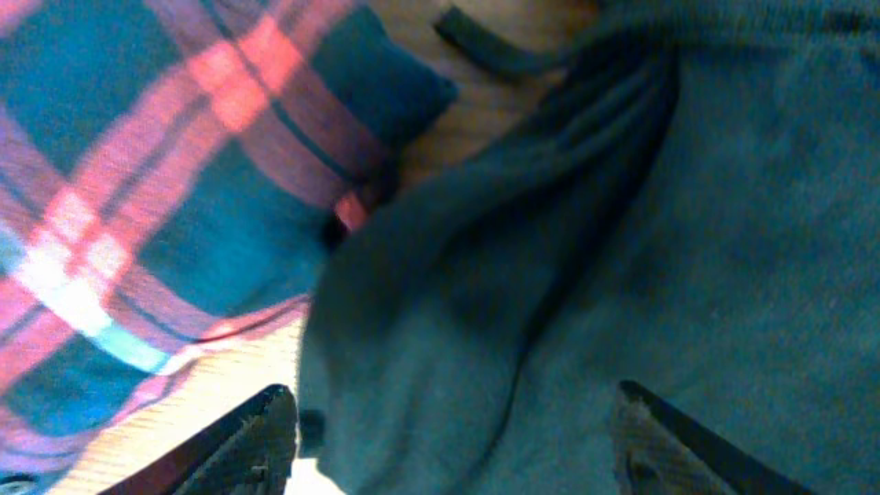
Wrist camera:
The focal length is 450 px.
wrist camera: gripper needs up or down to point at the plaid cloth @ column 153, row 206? Direction: up.
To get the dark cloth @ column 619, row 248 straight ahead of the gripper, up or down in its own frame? Move the gripper up.
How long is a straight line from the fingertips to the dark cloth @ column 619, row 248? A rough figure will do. Around 6 cm to the dark cloth @ column 619, row 248.
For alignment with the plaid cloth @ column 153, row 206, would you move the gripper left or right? Going by the photo, left.
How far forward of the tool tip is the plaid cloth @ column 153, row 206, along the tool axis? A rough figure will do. 5 cm ahead.
